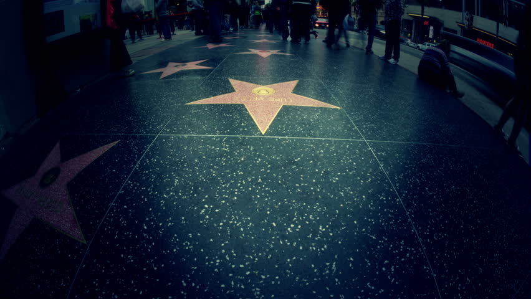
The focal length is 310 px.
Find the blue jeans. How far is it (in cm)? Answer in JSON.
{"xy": [371, 30], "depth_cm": 474.5}
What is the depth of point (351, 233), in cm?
156.3
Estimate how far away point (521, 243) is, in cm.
158.9
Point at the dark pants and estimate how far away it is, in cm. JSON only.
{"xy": [118, 52], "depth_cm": 343.3}
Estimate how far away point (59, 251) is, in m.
1.523
